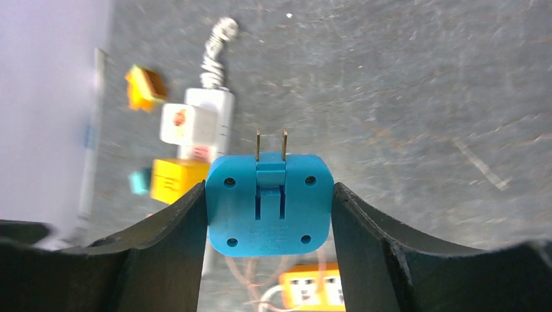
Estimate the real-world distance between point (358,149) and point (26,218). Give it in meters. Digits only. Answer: 0.760
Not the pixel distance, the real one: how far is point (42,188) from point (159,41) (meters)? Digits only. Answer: 0.459
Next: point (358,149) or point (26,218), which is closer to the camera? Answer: point (358,149)
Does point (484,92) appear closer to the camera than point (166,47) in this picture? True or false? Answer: true
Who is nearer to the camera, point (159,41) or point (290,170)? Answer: point (290,170)
